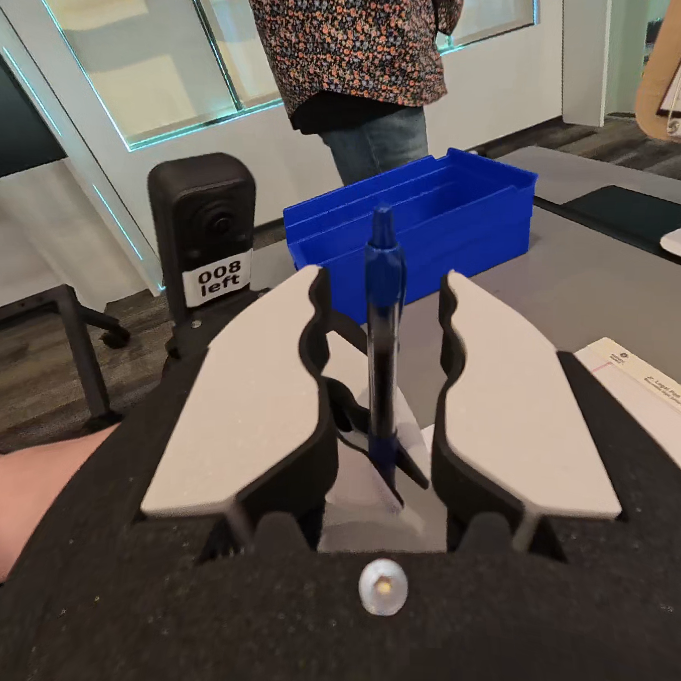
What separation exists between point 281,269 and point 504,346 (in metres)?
0.609

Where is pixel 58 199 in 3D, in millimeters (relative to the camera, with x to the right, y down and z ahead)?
(-1519, -799, 2357)

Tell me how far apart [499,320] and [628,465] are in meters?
0.043

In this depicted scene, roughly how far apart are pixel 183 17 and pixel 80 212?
1.244 metres

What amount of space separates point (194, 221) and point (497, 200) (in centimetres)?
35.8

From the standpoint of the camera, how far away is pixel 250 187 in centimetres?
19.0

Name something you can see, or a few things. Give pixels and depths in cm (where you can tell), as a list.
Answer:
- pen (382, 346): 12.9 cm
- bin (426, 211)

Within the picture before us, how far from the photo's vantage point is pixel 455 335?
0.095 m

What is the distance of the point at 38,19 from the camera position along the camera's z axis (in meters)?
2.090

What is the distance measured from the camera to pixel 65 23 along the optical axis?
7.063ft

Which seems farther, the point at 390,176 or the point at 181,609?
the point at 390,176

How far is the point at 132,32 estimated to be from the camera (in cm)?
222.8

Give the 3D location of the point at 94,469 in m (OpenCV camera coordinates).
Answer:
(-0.039, 0.020, 0.073)

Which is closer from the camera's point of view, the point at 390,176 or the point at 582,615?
the point at 582,615

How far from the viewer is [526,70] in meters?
2.763

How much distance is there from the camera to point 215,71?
2.407 m

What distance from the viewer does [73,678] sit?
48 mm
